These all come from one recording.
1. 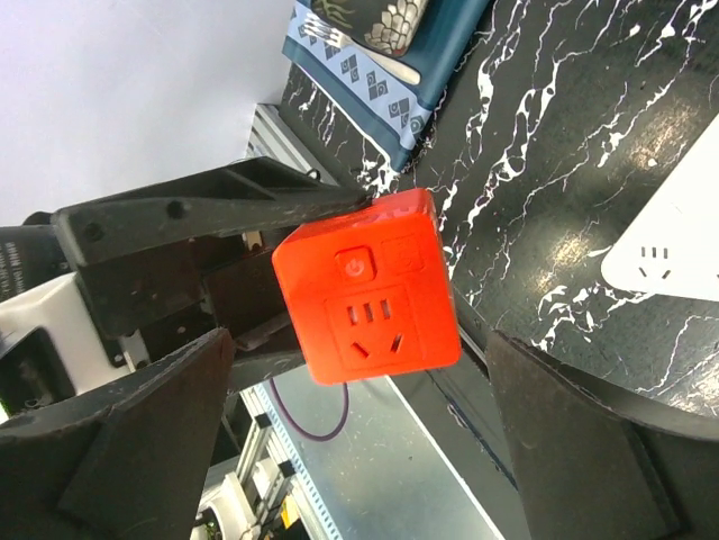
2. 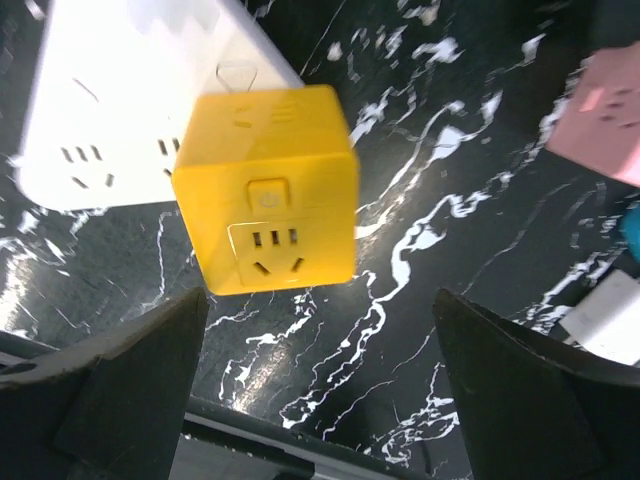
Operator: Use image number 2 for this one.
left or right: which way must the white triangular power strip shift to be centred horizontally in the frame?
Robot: Right
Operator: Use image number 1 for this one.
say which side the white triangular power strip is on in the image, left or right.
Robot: Right
